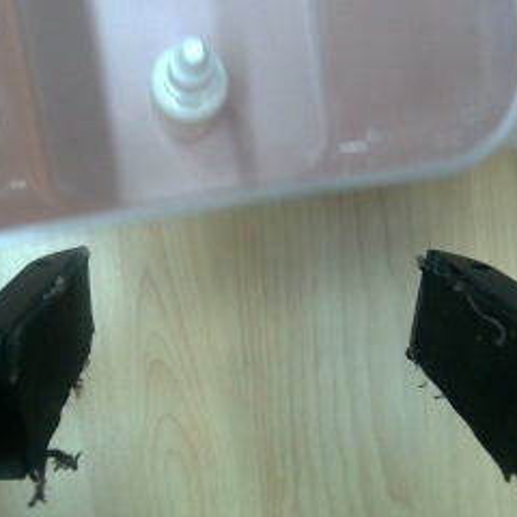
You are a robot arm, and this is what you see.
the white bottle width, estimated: 0.04 m
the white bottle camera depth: 0.23 m
